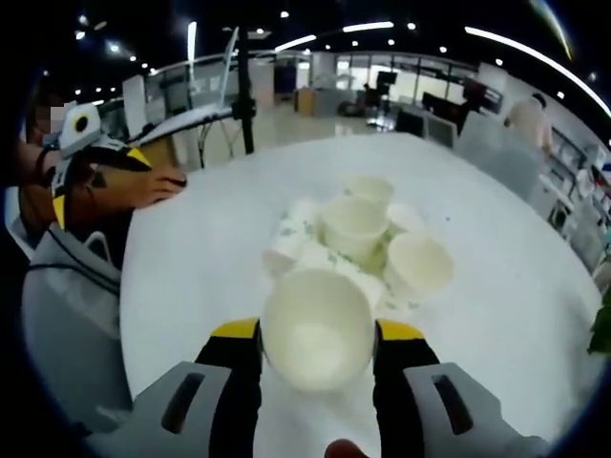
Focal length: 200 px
Question: Please tell me the depth of point (457, 124) as seen from the camera. Roughly is fine. Spell it out.
Answer: one hundred twenty-nine centimetres

Question: How far apart, point to point, are point (355, 326) and point (276, 65)? Roughly is fine. Spell it out.
Answer: six hundred nine centimetres

Question: What's the camera's distance to point (372, 145)? Roughly is fine. Spell it out.
Answer: sixty-seven centimetres

Question: Is it point (283, 73) or point (355, 326) that's farther from the camera?
Answer: point (283, 73)

Question: Check: point (284, 148) nearer than 30 centimetres to camera? Return a boolean.
Answer: false

Question: What is the direct line distance between point (457, 124) and point (372, 145)? Roughly is fine. Spell it out.
Answer: one hundred forty centimetres

Question: What's the depth of point (276, 65) in this frame? Roughly is fine. Spell it out.
Answer: four hundred two centimetres

